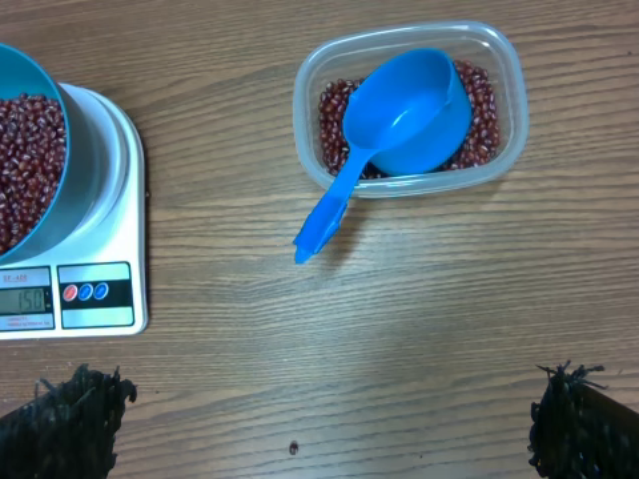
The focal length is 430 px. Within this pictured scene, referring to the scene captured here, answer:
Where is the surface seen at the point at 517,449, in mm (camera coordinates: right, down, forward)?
(154, 163, 329)

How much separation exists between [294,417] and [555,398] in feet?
0.98

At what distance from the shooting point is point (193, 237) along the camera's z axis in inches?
15.17

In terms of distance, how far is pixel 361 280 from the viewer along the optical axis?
0.36 metres

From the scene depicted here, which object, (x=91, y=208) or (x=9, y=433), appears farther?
(x=91, y=208)

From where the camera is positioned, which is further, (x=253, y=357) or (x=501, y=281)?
(x=253, y=357)

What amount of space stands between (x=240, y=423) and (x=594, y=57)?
0.43 m

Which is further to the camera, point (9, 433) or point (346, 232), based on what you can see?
point (346, 232)

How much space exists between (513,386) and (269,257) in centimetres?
22.3

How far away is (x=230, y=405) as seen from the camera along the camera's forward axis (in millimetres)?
366

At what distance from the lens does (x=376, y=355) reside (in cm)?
35.2

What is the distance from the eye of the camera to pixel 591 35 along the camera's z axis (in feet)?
1.16

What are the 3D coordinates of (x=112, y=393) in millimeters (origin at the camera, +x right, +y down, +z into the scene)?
(-44, 33, 93)

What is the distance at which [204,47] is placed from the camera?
40.3cm

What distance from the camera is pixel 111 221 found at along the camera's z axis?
14.70 inches

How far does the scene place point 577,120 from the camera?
34.7cm

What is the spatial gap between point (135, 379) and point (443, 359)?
26.4 cm
